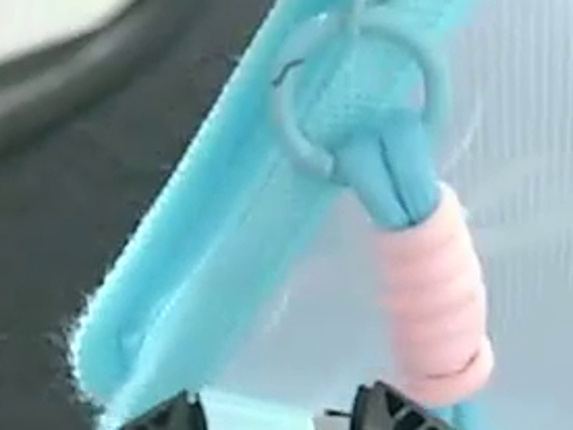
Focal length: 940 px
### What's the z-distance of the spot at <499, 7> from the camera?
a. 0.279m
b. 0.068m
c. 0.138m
c.

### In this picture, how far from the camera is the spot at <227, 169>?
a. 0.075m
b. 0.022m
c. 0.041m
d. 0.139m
d.

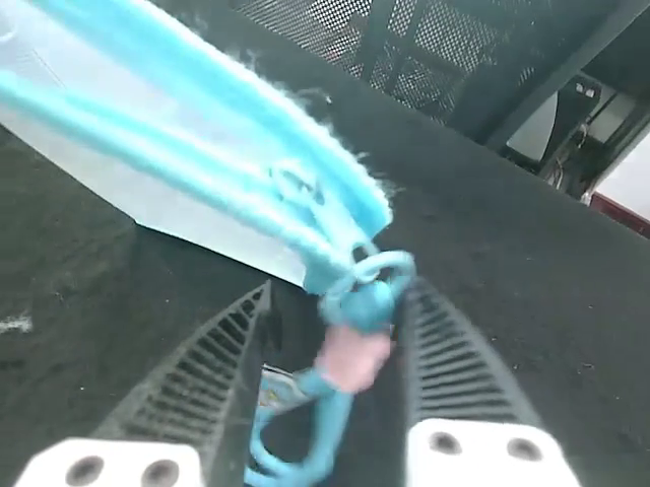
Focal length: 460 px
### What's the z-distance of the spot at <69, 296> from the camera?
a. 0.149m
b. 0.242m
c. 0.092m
b.

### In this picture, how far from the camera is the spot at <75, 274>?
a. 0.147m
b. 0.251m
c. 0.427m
b.

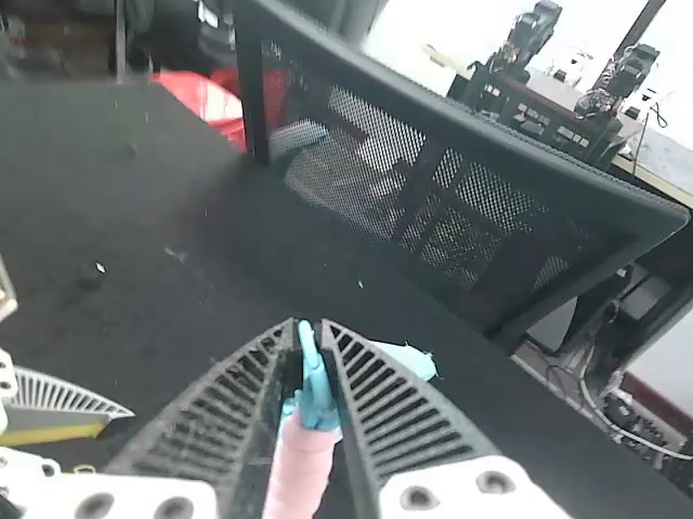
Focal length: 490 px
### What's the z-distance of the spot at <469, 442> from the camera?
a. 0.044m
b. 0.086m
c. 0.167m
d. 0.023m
b.

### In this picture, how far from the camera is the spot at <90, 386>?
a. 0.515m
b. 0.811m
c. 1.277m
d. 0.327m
d.

